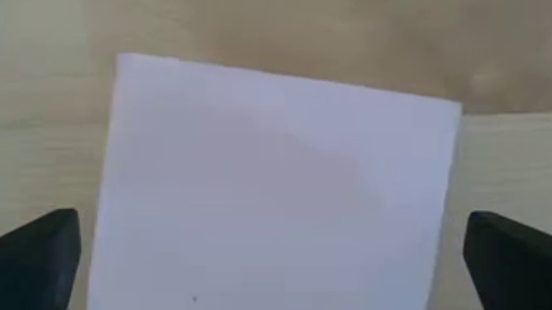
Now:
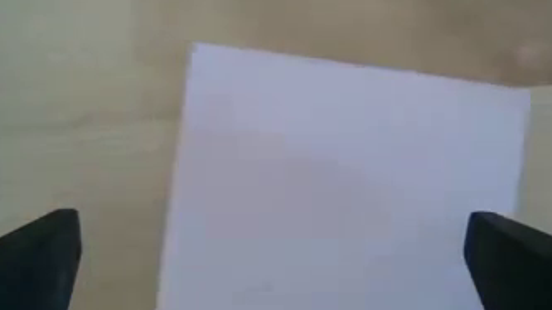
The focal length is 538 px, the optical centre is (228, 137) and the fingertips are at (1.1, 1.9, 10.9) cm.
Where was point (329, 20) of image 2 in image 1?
[282, 33]
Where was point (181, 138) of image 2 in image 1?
[108, 144]
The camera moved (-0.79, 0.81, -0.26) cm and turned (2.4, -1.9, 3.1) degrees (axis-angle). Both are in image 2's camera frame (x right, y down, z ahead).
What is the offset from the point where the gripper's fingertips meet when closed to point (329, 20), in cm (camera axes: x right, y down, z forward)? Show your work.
Same point in image 1: (282, 33)
Lens distortion: small
Without the rotation = (282, 33) rotated by (-2.4, 1.9, -3.1) degrees = (295, 53)
Disparity in x = 295 - 329 = -34 px
Pixels from centre = 295 - 228 = 67 px
Depth = (focal length * move right - pixels from centre * move ahead) / disparity = (538 * (-0.79) - 67 * (-0.26)) / (-34) = (-425.02 - (-17.42)) / (-34) = -407.6 / (-34) = 12.0 cm
Right of the camera = (x - centre x) * depth / focal length = (329 - 228) * 12.0 / 538 = 2.3 cm
Down from the camera = (y - centre y) * depth / focal length = (20 - 137) * 12.0 / 538 = -2.6 cm
Offset = (right, down, depth) - fingertips = (2.3, -2.6, 12.0) - (1.1, 1.9, 10.9) = (1.2, -4.5, 1.1) cm
Is that point where the fingertips would close? no
